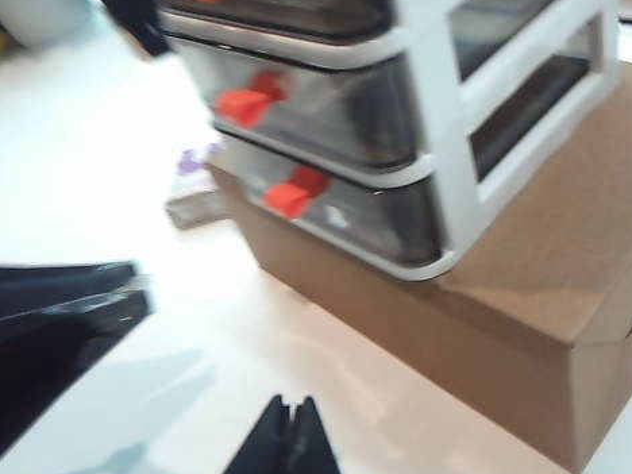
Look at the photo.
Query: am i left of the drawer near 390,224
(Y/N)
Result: Y.
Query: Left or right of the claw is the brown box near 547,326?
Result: right
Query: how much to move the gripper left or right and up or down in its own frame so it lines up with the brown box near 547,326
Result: 2.9 inches right; 2.8 inches down.
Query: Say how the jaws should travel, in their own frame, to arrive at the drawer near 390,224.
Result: 0.8 inches right; 2.2 inches down; 5.1 inches forward.
